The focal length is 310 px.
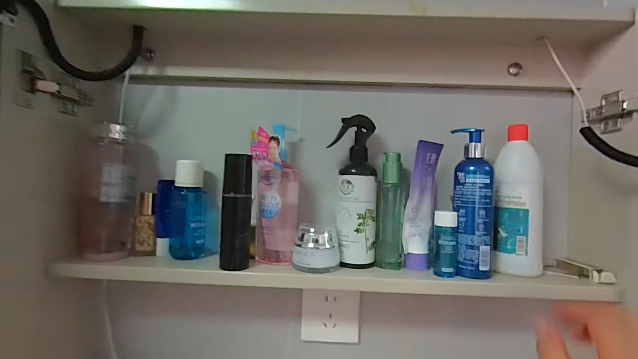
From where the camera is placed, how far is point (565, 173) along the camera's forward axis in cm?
46.7

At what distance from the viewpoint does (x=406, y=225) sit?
0.42 meters

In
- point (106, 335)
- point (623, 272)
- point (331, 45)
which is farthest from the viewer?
point (331, 45)

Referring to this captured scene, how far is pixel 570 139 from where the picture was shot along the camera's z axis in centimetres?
45.5

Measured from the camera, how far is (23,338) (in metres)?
0.37

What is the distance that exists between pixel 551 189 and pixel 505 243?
139 mm

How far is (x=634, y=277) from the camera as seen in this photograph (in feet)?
1.20

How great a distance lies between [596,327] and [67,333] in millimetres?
593

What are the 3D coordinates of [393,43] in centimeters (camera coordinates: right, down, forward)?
(17.6, -32.2, 73.7)

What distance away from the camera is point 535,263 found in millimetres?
405

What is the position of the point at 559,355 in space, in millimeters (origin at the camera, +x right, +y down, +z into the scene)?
(195, 143, 253)

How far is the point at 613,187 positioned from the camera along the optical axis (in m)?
0.40

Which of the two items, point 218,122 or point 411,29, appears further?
point 411,29

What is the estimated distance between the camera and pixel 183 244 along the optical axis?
17.44 inches

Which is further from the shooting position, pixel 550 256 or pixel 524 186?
pixel 550 256

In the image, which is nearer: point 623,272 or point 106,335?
point 623,272

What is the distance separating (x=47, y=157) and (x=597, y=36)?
2.428 ft

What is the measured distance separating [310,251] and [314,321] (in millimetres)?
132

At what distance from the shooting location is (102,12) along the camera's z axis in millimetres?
433

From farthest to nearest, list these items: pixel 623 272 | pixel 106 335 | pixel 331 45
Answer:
pixel 331 45 → pixel 106 335 → pixel 623 272

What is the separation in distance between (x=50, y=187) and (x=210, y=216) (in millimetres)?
193

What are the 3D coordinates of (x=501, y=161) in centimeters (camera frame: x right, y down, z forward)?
(25.2, -2.5, 43.0)

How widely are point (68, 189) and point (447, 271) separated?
1.643ft
